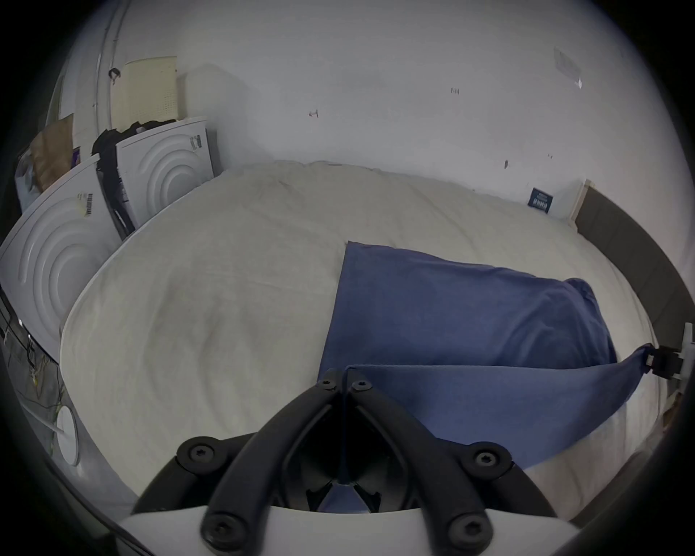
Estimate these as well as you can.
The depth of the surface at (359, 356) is 21.8 cm.
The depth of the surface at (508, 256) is 38.3 cm.
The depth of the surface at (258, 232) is 39.0 cm.
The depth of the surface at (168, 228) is 41.4 cm.
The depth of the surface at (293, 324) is 24.7 cm.
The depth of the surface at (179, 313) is 24.1 cm.
